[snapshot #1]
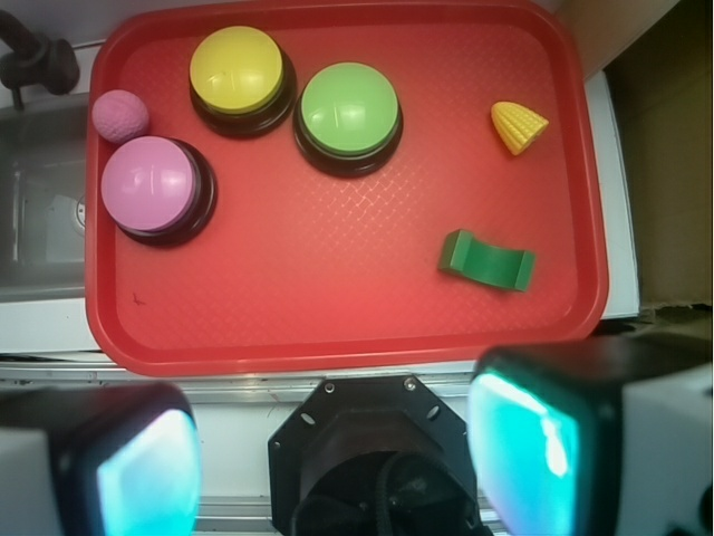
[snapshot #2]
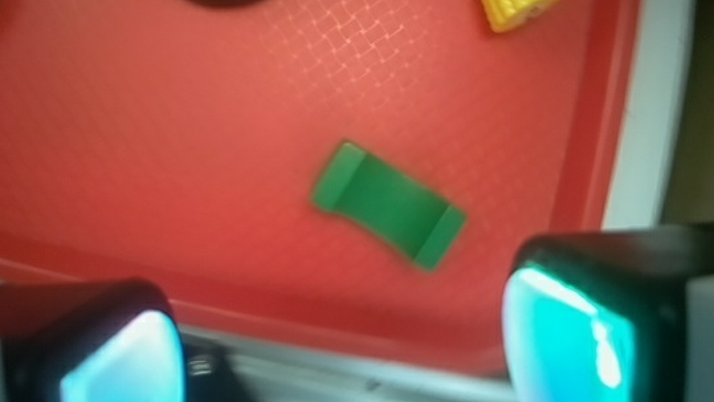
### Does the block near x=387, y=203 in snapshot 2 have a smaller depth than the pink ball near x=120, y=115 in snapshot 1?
yes

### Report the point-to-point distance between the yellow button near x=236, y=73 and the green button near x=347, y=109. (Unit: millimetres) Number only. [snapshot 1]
87

